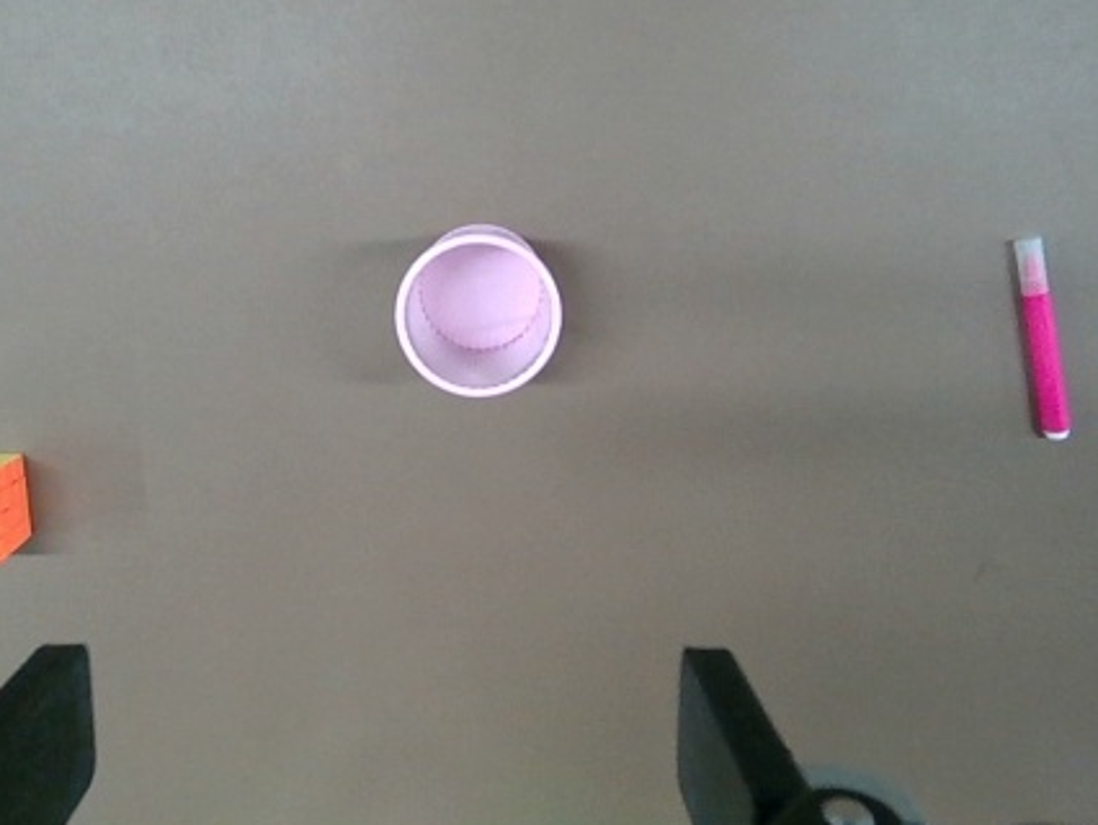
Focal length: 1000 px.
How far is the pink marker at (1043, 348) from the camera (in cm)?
64.2
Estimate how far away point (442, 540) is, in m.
0.674
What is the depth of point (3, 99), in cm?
63.1
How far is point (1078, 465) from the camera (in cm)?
64.6
